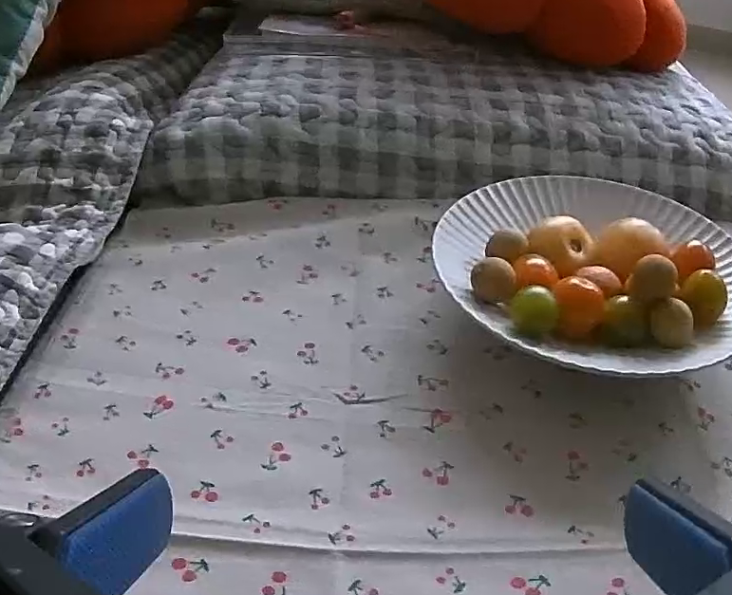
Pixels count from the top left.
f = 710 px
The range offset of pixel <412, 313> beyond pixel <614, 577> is 156mm.
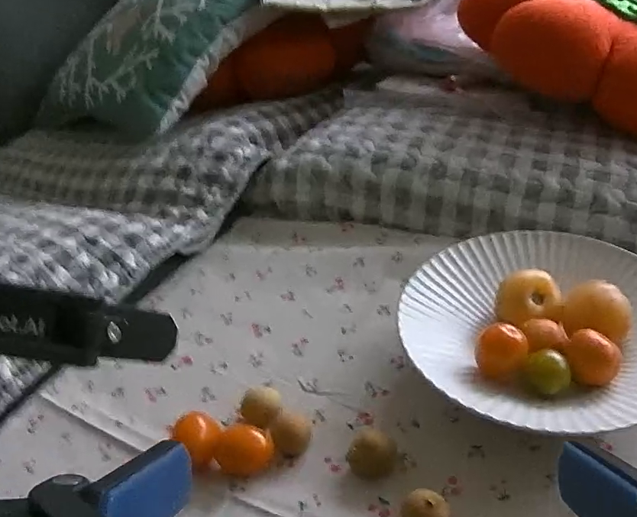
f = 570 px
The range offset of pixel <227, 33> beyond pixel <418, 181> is 131mm.
